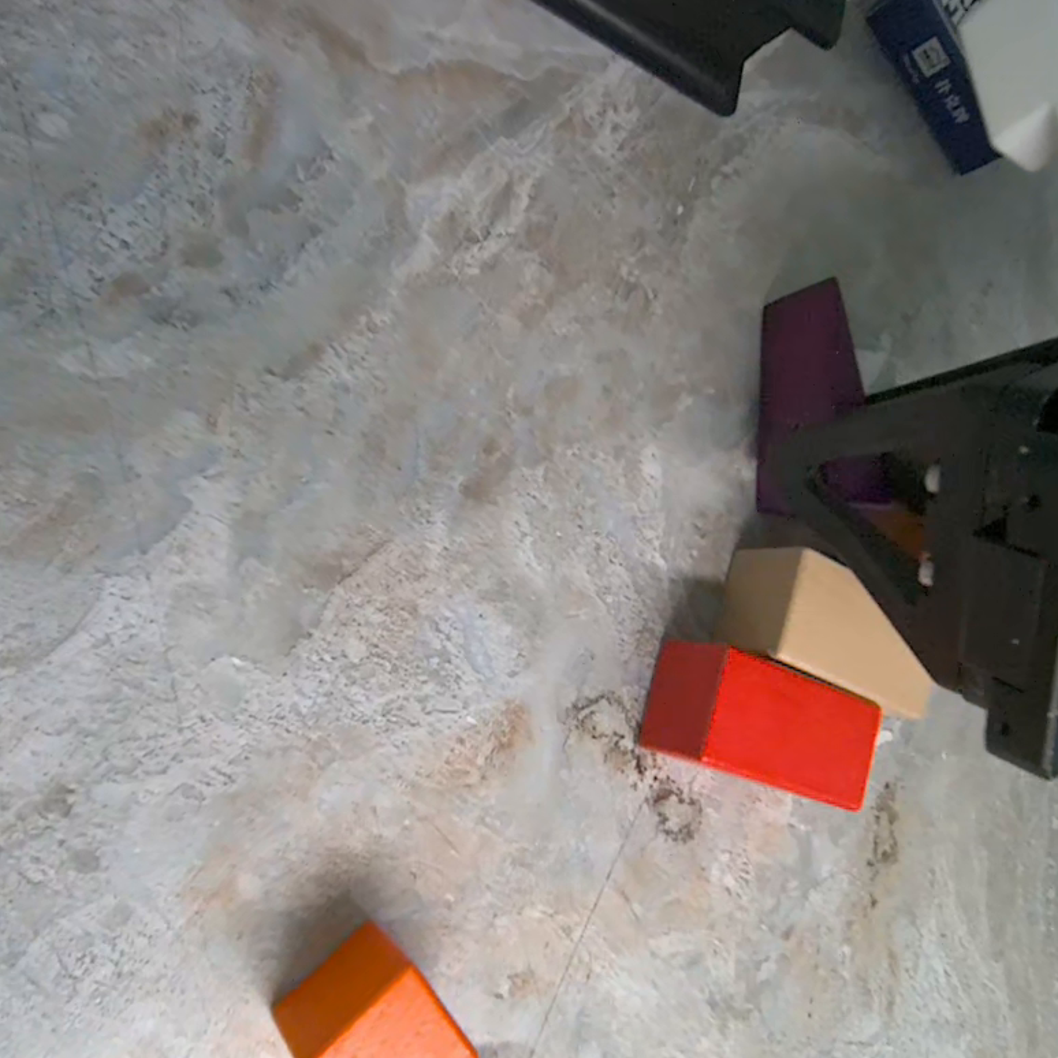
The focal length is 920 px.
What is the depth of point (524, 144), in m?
0.234
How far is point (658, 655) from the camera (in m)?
0.257
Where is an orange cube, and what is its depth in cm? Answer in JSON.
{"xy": [367, 1025], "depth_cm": 19.0}
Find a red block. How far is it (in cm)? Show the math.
Pixel: (749, 718)
Endpoints: (651, 687), (873, 754)
Size in the image = √((873 − 651)² + (754 − 687)²) = 232 px
True size ≈ 6.5 cm
Depth = focal length × true size ÷ size in the image = 920 × 6.5 ÷ 232 = 25.8 cm
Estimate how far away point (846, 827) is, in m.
0.293
